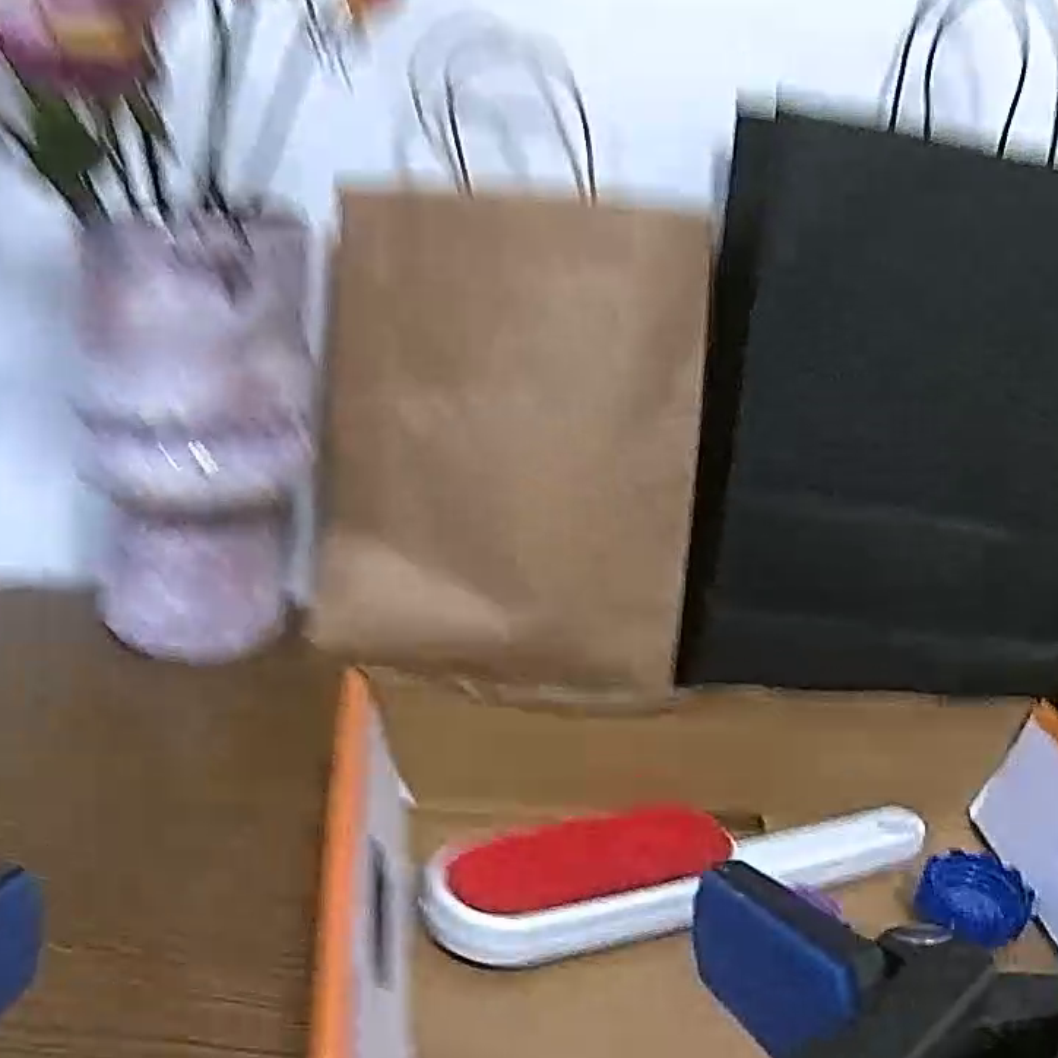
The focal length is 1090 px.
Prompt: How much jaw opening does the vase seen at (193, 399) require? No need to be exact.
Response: 12 cm

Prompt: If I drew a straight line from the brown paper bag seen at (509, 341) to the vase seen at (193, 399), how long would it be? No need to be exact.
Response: 17 cm

